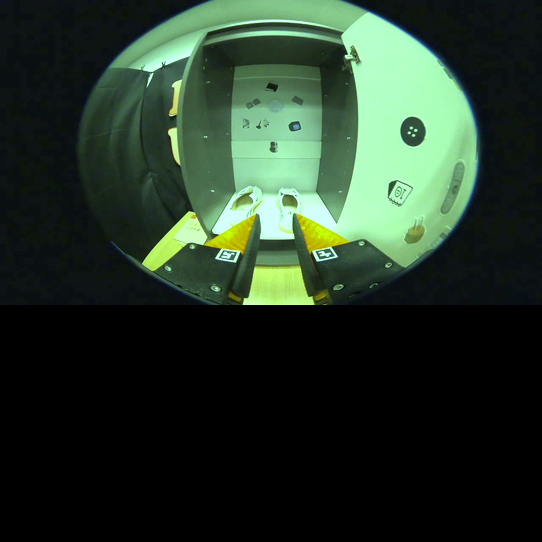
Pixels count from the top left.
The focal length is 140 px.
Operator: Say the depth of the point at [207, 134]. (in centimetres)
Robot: ~31.7cm
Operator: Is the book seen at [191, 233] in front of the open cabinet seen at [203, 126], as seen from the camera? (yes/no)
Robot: No
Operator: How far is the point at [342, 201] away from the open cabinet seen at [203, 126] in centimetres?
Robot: ~40.6cm
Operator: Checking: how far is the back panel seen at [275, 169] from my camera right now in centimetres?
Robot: ~54.0cm
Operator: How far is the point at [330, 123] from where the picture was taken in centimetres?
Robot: ~41.1cm
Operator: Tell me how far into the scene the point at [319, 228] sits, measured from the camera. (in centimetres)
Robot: ~10.9cm
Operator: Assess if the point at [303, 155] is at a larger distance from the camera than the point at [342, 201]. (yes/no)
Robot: Yes
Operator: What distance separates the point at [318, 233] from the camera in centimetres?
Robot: ~10.1cm
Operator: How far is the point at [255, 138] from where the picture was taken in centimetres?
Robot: ~51.5cm
